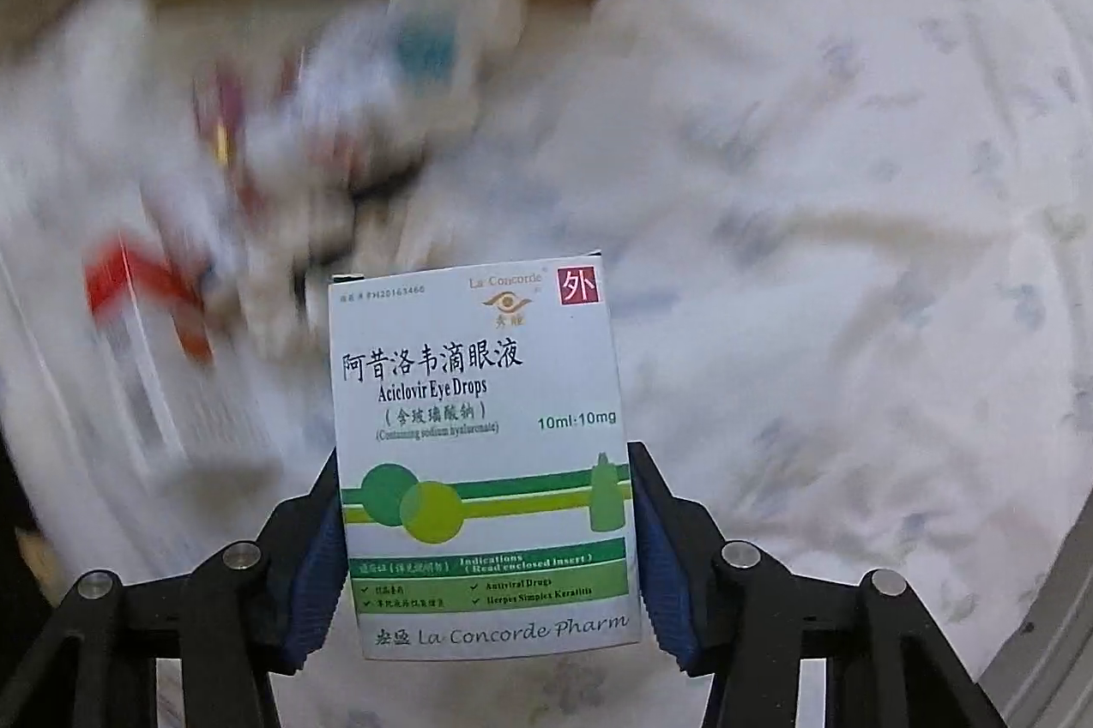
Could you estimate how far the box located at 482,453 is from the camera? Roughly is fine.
~9 centimetres
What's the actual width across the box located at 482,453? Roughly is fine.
~5 centimetres
